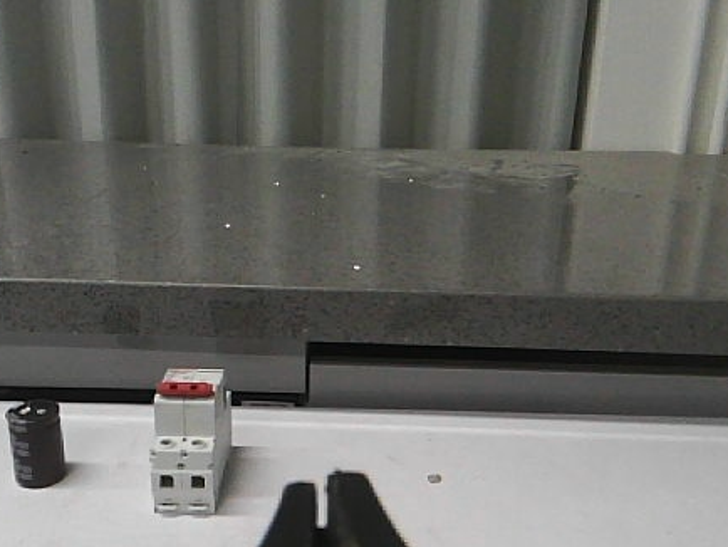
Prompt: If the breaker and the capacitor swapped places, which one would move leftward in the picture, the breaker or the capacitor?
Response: the breaker

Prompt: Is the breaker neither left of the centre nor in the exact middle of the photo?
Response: no

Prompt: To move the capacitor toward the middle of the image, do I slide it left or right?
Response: right

